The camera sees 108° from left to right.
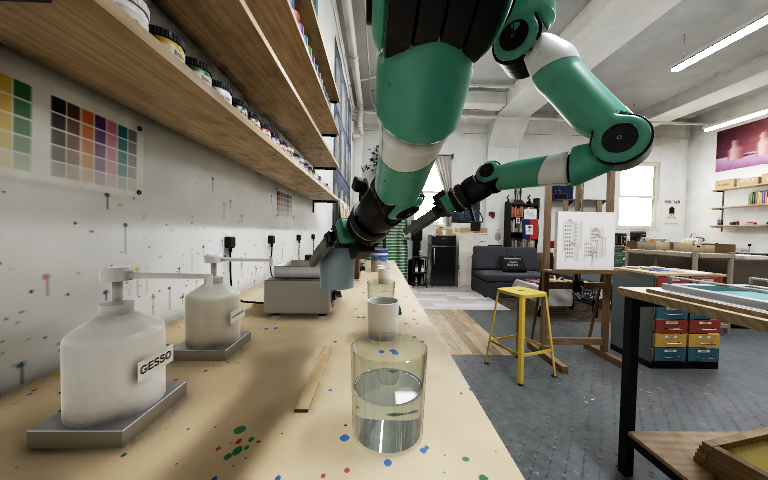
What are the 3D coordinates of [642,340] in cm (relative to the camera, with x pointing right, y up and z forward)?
(221.9, -86.3, 240.0)

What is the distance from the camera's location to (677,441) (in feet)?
3.946

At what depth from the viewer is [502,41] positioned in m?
0.599

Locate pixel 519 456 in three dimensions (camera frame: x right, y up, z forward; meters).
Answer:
(0.669, -1.069, 1.381)

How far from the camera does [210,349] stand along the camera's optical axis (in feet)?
1.630

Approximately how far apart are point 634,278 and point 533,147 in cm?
438.8

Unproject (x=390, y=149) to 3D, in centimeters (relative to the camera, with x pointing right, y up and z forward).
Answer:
(0.6, 8.3, 25.7)

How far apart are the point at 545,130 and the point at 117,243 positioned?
7171mm

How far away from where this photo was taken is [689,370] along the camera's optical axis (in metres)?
2.310

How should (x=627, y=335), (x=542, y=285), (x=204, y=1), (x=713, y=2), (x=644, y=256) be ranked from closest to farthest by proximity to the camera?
(x=204, y=1), (x=627, y=335), (x=542, y=285), (x=713, y=2), (x=644, y=256)

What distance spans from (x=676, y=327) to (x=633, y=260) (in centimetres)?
296.1

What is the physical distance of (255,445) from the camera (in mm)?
303

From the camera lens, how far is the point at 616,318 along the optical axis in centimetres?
266.3

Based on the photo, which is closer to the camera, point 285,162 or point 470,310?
point 285,162

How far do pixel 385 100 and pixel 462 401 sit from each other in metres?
0.391

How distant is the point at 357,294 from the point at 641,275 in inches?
106.51

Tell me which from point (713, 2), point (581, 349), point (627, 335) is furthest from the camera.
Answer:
point (713, 2)

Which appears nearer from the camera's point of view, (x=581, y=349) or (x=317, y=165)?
(x=317, y=165)

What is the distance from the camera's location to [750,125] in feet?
16.677

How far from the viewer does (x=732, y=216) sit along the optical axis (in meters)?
5.345

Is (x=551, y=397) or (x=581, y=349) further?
(x=581, y=349)

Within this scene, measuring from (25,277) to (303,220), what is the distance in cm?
154.6

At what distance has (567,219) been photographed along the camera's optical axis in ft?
7.808
